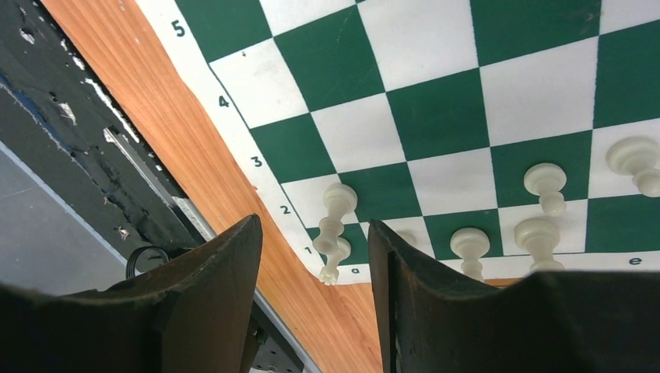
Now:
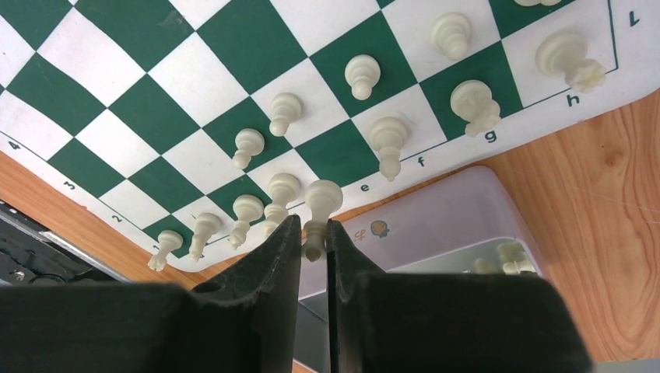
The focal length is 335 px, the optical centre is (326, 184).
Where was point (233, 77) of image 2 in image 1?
[593, 103]
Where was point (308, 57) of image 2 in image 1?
out of view
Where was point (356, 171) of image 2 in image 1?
[640, 242]
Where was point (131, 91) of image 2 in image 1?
[437, 82]
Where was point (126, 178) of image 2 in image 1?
[337, 173]
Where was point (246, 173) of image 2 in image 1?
[498, 208]
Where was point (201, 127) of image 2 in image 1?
[491, 146]
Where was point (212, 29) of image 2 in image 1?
[624, 40]
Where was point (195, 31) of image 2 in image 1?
[598, 36]
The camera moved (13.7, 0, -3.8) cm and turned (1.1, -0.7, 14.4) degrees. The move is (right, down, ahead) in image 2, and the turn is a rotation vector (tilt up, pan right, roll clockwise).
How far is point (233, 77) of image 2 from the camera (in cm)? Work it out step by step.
Same point in image 1: (593, 103)
Lens distortion: small
Corrected for the turn = (593, 103) rotated by (-1.1, 0.7, -14.4) degrees = (570, 45)
Disparity in x = 570 - 233 = 337 px
Pixels from centre = 570 - 326 = 244 px
Depth = (focal length · move right - pixels from centre · move ahead) / disparity = (335 · 13.7 - 244 · (-3.8)) / 337 = (4589.5 - (-927.2)) / 337 = 5516.7 / 337 = 16.4 cm
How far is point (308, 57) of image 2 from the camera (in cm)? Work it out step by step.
Same point in image 1: out of view, so can't triangulate
Depth by eye ≈ 15.2 cm
